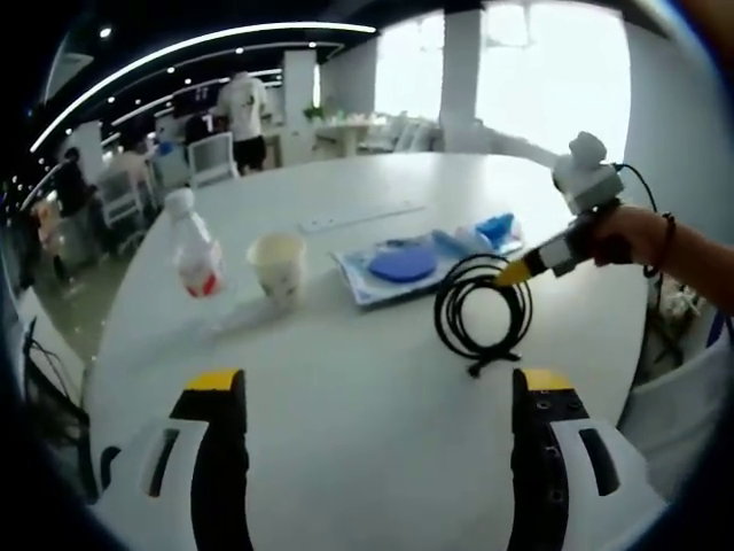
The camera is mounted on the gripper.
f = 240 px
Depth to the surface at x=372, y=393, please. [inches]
Close to 8.4 inches.
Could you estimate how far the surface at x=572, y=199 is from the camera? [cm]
Approximately 17.2 centimeters.
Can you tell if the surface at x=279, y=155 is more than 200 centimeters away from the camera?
yes
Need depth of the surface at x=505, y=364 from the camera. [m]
It's roughly 0.234 meters from the lens.
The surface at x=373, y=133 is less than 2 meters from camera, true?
no
